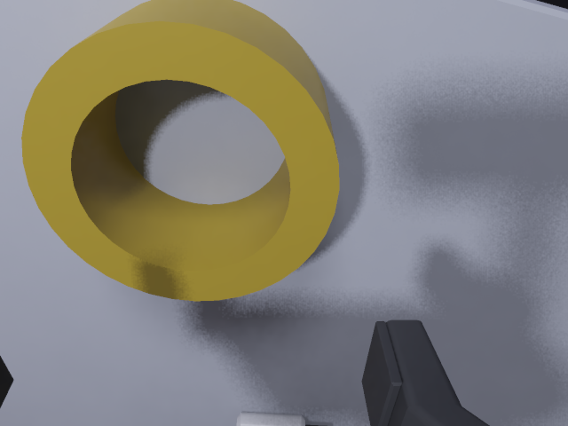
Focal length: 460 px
In this picture, how far from the camera is the surface at (46, 101)?
=> Approximately 13.9 centimetres.
depth of the surface at (189, 378)
=> Approximately 29.3 centimetres.
For this image, is the surface at (481, 191) less than 40 centimetres away from the camera?
=> Yep.
Guess how far the surface at (438, 273) is from the lens.
=> Approximately 24.0 centimetres.
What distance separates the surface at (232, 141) from the camera?
=> Approximately 19.9 centimetres.
How far from the camera would you say the surface at (362, 185) is?
=> Approximately 21.1 centimetres.
Please report the distance between the lens and the surface at (330, 319).
=> Approximately 26.1 centimetres.
